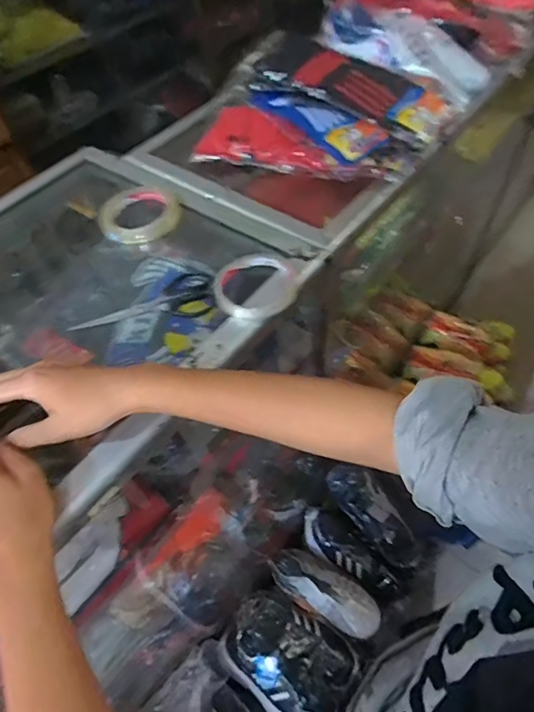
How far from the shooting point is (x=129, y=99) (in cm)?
204.6

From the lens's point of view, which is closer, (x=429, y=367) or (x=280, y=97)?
(x=280, y=97)

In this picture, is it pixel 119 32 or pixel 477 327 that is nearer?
pixel 477 327

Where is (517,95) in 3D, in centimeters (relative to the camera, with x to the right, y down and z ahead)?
(50.1, -52.0, 90.9)

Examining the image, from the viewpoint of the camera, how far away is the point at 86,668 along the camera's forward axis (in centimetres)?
31.2

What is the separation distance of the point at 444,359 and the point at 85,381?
1.194 metres

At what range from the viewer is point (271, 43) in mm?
715

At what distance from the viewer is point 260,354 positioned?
1.772 feet

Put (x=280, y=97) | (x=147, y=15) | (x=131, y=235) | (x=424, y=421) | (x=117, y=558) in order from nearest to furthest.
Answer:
1. (x=424, y=421)
2. (x=117, y=558)
3. (x=131, y=235)
4. (x=280, y=97)
5. (x=147, y=15)

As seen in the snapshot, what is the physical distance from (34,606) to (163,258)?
1.409ft

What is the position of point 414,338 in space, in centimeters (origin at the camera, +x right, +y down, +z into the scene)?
(45.3, -5.5, 140.1)

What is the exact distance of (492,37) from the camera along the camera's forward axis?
793 mm

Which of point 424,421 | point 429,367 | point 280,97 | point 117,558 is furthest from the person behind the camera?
point 429,367

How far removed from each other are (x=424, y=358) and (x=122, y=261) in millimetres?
1004

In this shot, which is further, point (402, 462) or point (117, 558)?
point (117, 558)

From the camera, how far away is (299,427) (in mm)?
368

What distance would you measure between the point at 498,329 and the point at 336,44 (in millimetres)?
1014

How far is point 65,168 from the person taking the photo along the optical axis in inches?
26.16

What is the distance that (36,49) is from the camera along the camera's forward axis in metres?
1.542

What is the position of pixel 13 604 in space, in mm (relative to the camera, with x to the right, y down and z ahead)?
(-169, 165, 303)

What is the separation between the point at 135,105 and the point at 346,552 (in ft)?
6.706

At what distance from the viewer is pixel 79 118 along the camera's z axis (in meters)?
1.715

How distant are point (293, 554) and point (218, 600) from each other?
20.2 centimetres
